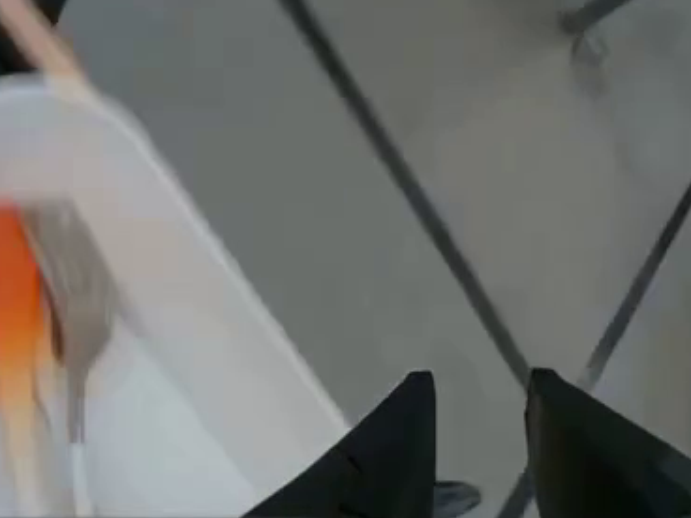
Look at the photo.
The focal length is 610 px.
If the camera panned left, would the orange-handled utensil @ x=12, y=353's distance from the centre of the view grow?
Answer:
no
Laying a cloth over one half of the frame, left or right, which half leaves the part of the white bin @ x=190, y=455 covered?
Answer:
left
